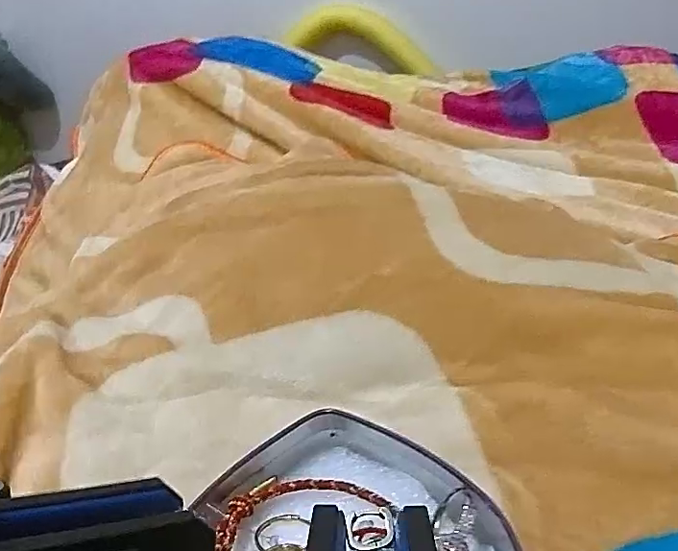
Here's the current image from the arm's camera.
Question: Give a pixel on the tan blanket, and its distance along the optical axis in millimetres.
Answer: x=474, y=283, 257 mm

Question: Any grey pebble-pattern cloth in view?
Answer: no

